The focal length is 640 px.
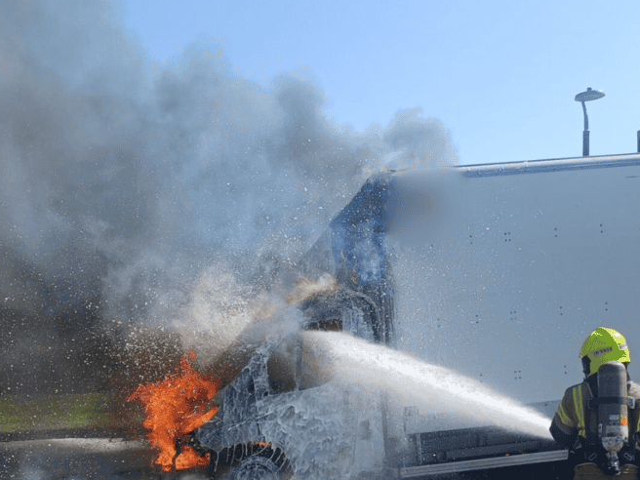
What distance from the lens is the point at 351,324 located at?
6179 mm

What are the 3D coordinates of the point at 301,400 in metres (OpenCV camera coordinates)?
(-0.17, 1.53, 5.97)

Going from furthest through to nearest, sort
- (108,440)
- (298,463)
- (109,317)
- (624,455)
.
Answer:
(109,317) → (108,440) → (298,463) → (624,455)

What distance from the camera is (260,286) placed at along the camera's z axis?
33.0ft

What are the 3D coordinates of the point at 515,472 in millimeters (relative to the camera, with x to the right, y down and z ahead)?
(2213, 2634, 7108)

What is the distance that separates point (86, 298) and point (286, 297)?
30.6 feet

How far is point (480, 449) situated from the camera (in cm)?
619

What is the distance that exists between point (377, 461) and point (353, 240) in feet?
7.17

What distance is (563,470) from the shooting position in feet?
22.9

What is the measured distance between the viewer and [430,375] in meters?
6.17

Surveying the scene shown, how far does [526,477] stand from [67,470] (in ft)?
19.3

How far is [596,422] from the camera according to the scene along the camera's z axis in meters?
3.59

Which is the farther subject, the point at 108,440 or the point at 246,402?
the point at 108,440

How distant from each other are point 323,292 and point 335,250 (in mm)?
451

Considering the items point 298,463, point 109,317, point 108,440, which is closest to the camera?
point 298,463

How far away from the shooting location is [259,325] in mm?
6520

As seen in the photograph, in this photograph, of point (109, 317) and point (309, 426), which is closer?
point (309, 426)

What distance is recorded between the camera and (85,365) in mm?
15077

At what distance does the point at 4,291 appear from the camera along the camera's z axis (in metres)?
14.5

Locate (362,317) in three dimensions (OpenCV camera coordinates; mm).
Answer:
(415, 763, 6210)

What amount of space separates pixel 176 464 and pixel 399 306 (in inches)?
104

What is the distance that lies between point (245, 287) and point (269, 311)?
3.99 m

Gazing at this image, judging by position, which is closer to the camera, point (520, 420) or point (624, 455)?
point (624, 455)
